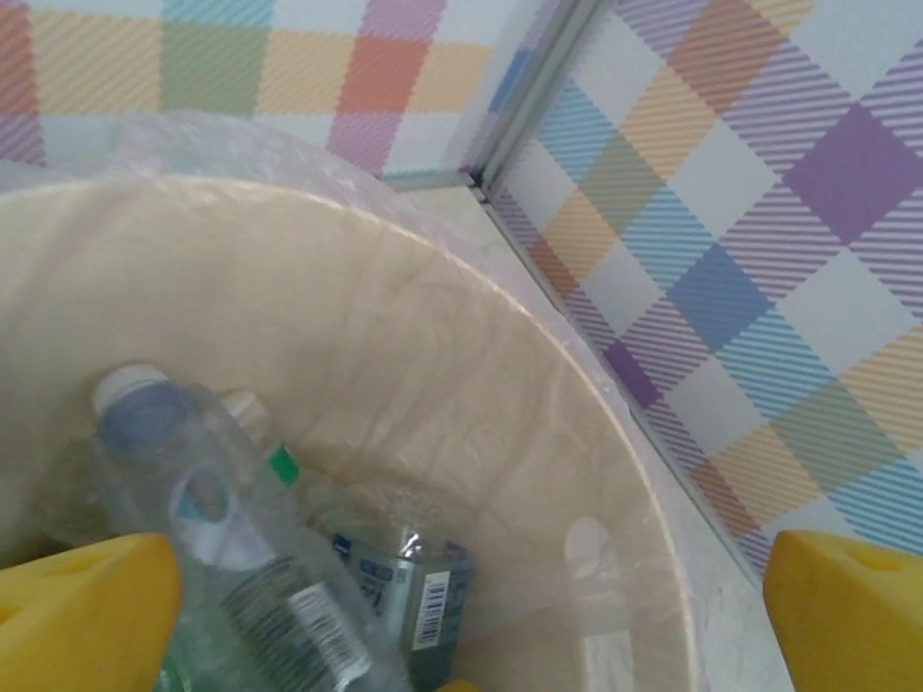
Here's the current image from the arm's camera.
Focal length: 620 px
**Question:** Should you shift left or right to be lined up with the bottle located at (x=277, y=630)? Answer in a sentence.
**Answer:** To line up with the bottle located at (x=277, y=630), the gripper must shift left.

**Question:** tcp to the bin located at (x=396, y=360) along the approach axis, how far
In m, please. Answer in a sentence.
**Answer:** In the pointing direction, the distance still to close between the jaws and the bin located at (x=396, y=360) is 0.187 metres.

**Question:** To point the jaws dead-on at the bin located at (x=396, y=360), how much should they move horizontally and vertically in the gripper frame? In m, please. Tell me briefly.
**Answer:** Go 0.032 metres left and 0.065 metres down.

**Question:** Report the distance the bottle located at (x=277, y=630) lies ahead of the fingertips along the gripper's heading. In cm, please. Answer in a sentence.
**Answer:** For the fingertips to be even with the bottle located at (x=277, y=630), the arm must advance 7.9 centimetres.

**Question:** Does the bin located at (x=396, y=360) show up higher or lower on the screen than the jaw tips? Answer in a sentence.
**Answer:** The bin located at (x=396, y=360) is higher in the image.

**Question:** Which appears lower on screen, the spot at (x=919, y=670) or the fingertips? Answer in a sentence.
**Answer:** In the picture, the spot at (x=919, y=670) appears lower than the fingertips.

